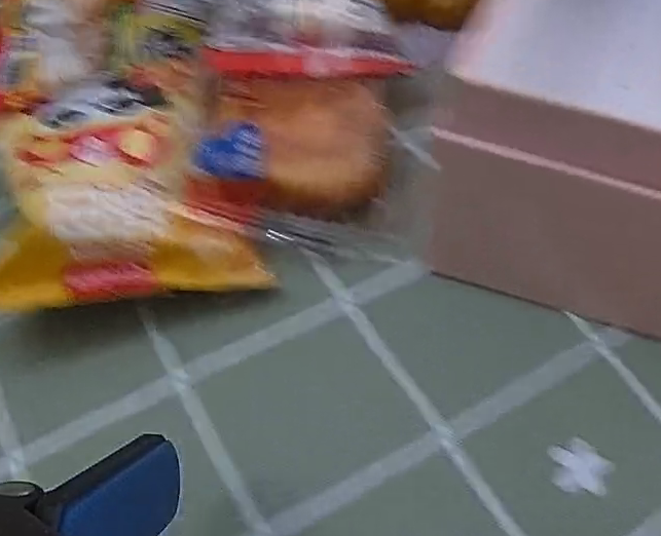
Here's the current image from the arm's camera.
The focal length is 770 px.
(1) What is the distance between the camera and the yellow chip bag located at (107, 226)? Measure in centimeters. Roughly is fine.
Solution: 20
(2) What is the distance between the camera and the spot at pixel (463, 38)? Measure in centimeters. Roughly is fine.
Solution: 29
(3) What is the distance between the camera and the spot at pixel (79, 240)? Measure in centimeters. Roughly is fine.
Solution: 19
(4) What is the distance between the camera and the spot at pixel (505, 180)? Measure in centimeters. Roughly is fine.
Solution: 17
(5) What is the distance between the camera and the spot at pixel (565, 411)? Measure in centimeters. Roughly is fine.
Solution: 18
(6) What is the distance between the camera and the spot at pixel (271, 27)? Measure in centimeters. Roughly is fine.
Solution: 23
